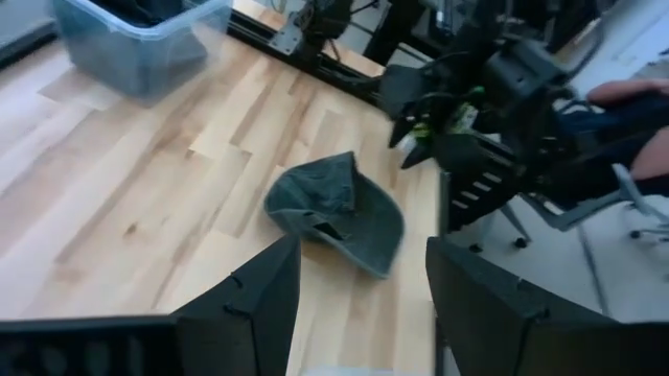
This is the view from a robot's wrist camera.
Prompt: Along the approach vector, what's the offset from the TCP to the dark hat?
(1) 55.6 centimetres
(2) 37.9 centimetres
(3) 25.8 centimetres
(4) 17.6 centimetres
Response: 2

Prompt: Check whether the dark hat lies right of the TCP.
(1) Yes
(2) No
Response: 2

